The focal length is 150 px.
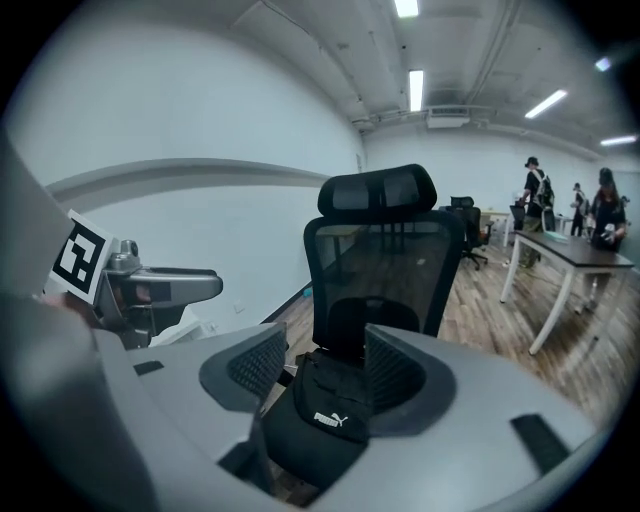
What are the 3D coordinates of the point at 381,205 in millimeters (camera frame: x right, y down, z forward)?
(177, -144, 421)

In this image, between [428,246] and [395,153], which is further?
[395,153]

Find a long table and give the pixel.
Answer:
(581,254)

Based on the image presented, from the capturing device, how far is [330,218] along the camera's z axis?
1.627ft

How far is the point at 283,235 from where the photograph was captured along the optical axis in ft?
4.96

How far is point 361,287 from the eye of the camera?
0.47 m

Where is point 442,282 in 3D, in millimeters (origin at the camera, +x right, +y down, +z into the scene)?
(342, 82, 358)

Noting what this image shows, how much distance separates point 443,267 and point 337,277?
1.079 feet

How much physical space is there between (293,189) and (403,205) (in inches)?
56.97

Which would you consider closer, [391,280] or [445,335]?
[391,280]

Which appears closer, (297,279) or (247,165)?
(247,165)

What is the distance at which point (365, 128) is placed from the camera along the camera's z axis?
3098 millimetres

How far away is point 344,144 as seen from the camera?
97.56 inches

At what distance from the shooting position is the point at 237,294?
1090mm

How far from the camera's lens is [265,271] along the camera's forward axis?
4.381ft

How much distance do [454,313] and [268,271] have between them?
5.899 feet

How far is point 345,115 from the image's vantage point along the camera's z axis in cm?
251.4

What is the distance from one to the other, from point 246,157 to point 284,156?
0.44 m
